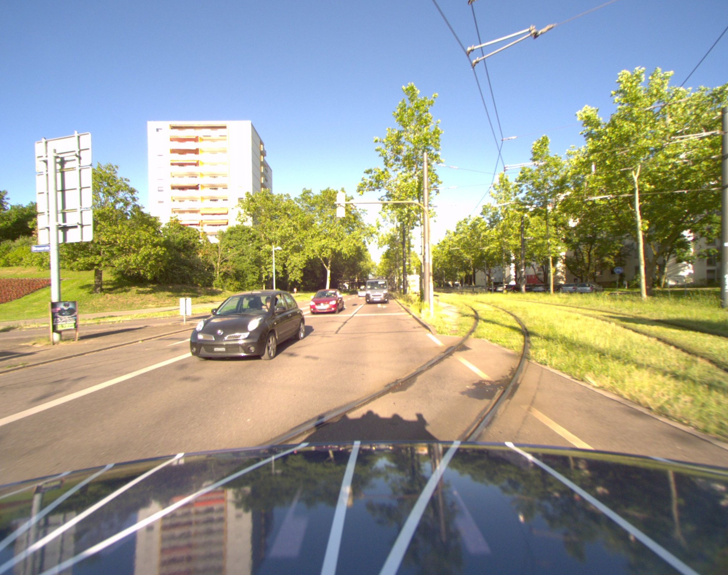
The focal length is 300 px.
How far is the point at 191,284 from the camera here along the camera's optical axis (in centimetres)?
3435

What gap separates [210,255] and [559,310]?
38.8m

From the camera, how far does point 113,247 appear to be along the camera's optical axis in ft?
79.9

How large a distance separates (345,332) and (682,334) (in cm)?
911

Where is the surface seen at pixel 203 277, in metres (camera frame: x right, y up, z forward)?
(-20.11, 1.28, 36.44)

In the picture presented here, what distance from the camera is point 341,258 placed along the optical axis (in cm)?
6064

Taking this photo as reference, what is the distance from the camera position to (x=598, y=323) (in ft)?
31.7

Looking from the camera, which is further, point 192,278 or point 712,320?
point 192,278

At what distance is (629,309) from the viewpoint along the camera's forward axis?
12.7 meters

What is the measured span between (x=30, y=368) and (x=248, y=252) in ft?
132

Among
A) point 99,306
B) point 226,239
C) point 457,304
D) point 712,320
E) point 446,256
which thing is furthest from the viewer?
point 446,256

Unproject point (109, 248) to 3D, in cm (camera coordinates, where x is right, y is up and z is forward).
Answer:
(-2085, 319, 2375)

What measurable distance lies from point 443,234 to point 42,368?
6026 centimetres

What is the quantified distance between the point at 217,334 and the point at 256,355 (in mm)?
902

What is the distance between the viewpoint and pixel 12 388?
5.25 m

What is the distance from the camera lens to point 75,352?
26.1 ft

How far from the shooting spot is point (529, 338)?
7944 mm

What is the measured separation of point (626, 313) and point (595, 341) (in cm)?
736

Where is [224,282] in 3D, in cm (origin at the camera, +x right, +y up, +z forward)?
(-1821, 60, 3789)

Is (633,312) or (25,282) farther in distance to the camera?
(25,282)

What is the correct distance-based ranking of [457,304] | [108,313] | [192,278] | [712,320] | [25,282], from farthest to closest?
[192,278]
[25,282]
[108,313]
[457,304]
[712,320]

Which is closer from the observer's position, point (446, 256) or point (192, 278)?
point (192, 278)

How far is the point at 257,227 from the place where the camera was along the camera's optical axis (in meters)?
53.5
